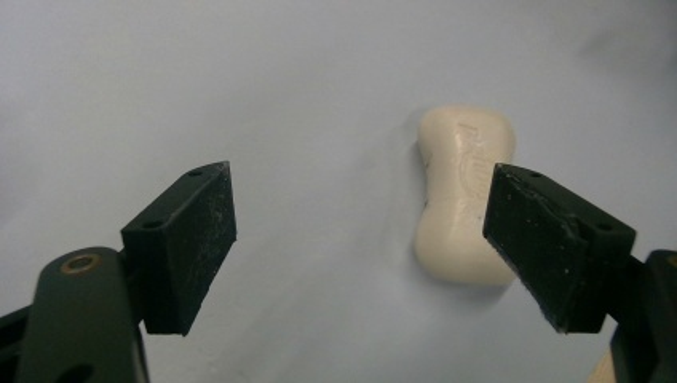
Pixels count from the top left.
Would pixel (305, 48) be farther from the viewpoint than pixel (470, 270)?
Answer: Yes.
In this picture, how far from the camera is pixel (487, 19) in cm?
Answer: 24.2 centimetres.
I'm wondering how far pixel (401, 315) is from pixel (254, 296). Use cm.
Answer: 7.1 centimetres.
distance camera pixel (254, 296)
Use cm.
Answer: 16.7 centimetres.
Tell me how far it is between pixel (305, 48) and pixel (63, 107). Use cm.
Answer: 14.9 centimetres.
